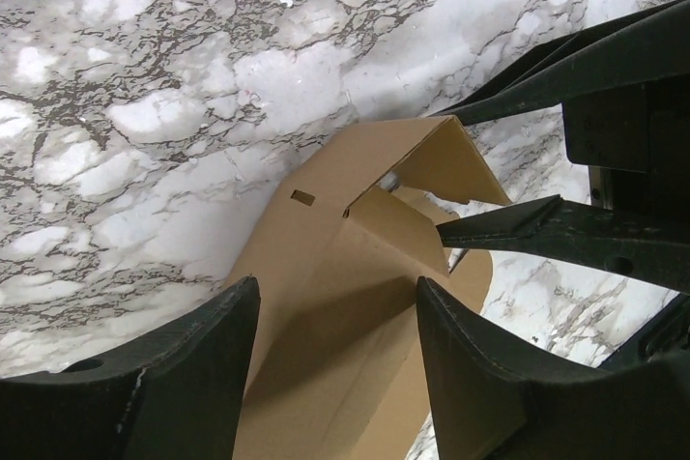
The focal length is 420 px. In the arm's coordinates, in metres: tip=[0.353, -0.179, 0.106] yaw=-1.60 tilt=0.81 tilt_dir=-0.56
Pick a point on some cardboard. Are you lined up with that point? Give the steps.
Cardboard: at (342, 247)
Where the gripper would land if it went straight down: (336, 285)
Offset right in the picture ~ -0.001 m
Offset up in the picture ~ 0.015 m
Picture right, in the arm's axes = (cos(yaw), sin(yaw)) = (cos(-1.60), sin(-1.60)) = (-0.029, -1.000)
Picture up, in the arm's axes = (-sin(yaw), cos(yaw)) = (1.000, -0.029)
Move = offset right * picture right + offset up * picture up = -0.001 * (-0.029, -1.000) + 0.015 * (1.000, -0.029) = (0.015, 0.001) m
Target = tip + move = (0.353, -0.179) + (0.015, 0.001) = (0.368, -0.178) m
Length of the move = sqrt(0.015**2 + 0.001**2) = 0.015 m
Lined up (within 0.02 m)? 0.015 < 0.02, so yes
